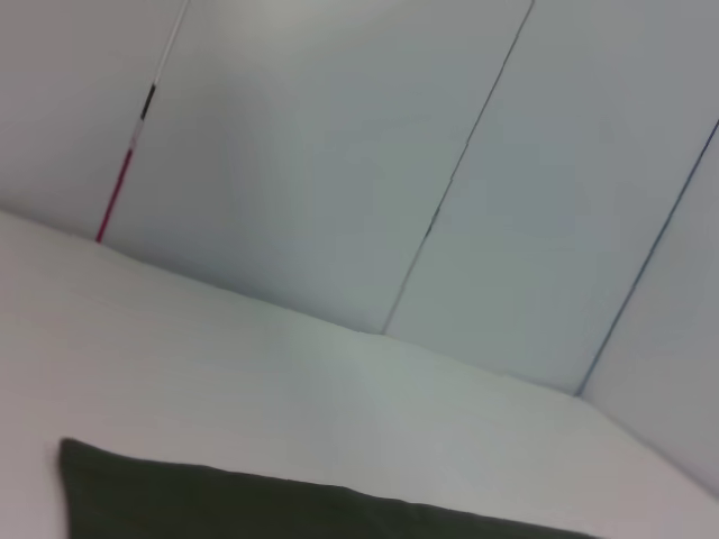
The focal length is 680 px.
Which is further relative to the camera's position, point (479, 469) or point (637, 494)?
point (637, 494)

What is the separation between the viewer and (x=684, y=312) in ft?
3.355

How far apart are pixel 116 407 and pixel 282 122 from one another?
0.457 meters

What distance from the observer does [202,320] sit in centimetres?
71.1

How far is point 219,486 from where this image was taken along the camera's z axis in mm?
426

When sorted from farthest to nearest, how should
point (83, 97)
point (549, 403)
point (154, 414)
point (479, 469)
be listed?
point (549, 403), point (83, 97), point (479, 469), point (154, 414)

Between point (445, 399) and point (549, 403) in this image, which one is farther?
point (549, 403)

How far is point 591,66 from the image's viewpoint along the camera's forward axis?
95.3 centimetres

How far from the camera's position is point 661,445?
3.259 ft

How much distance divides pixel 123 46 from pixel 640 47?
694mm

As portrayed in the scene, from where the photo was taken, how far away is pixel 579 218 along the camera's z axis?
1026 millimetres

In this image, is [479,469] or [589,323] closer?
[479,469]

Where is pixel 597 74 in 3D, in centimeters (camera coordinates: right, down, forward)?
(34.0, -27.8, 96.0)

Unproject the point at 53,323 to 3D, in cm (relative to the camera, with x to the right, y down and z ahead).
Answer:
(-24.0, 4.0, 55.5)

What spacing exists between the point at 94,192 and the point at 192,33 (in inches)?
8.32

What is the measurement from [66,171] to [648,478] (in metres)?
0.781

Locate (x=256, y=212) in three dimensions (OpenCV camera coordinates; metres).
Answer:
(-0.118, -0.076, 0.849)

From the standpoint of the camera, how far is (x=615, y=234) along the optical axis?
1059 millimetres

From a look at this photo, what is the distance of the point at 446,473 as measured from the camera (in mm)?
599

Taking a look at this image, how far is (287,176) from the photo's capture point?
0.849 m

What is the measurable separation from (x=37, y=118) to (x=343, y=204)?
364 mm

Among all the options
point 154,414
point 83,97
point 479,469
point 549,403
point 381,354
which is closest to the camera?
point 154,414

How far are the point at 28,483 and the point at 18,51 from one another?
530 millimetres
